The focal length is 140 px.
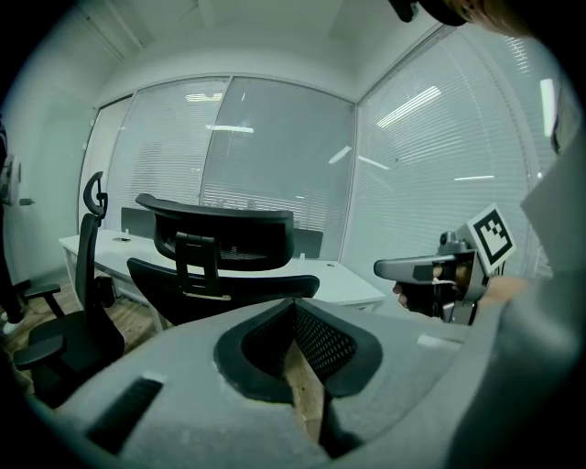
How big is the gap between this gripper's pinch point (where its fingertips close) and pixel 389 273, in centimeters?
12.9

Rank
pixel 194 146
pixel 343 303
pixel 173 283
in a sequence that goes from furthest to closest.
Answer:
1. pixel 194 146
2. pixel 343 303
3. pixel 173 283

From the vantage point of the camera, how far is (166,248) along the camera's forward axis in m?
0.24

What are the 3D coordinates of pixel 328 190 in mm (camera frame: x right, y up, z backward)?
(300, 361, -1146)

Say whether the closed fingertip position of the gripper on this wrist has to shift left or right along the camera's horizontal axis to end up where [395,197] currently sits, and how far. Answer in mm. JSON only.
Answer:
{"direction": "right", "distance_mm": 602}

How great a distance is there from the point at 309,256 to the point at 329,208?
442 mm

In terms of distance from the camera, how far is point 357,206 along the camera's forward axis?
1.07m

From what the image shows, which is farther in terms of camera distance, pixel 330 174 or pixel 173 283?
pixel 330 174

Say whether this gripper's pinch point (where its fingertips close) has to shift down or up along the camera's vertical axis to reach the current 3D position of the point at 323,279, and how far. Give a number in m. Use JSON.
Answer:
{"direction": "down", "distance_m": 0.231}

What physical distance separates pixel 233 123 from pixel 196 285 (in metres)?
1.29

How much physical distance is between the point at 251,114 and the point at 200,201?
858mm

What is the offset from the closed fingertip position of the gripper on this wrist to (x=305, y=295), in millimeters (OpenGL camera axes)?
(23, -111, -233)

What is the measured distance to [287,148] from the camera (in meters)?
1.04

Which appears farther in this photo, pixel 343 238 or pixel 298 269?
pixel 343 238

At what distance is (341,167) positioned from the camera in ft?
3.74

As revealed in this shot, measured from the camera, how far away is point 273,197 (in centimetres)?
107.0

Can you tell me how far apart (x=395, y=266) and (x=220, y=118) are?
57.45 inches

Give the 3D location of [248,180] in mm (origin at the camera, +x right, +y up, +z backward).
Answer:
(-351, 407, -1019)

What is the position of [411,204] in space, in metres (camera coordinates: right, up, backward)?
(0.627, 0.149, -0.597)

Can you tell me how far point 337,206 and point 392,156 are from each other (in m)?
0.59

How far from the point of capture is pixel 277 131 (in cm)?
100.1

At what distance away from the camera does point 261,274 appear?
2.528 feet

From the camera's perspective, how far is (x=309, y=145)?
1065 millimetres

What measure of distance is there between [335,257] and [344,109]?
1.49 meters

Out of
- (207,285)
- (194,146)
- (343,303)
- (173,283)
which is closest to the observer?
(207,285)

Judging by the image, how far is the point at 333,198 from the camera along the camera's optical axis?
1.16 meters

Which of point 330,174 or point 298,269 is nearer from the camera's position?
point 298,269
